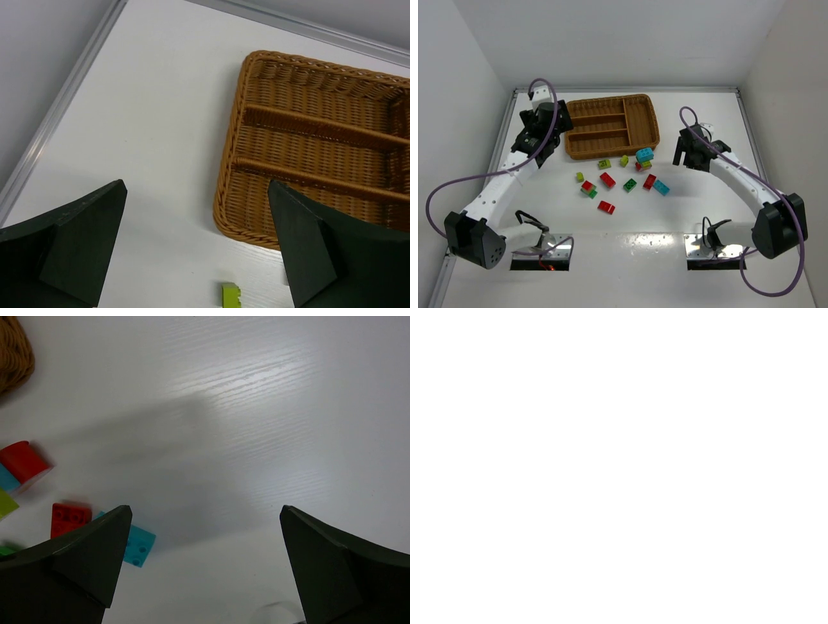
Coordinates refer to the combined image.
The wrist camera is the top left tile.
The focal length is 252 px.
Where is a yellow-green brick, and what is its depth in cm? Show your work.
Location: (230, 296)
Edges: (220, 295), (240, 295)
Apparent size = 240 - 220 = 20 px
Actual size ≈ 2.6 cm
Depth = focal length · actual size / apparent size = 252 · 2.6 / 20 = 32.8 cm
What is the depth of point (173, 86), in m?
0.447
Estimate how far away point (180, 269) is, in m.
0.366
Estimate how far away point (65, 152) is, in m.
0.411
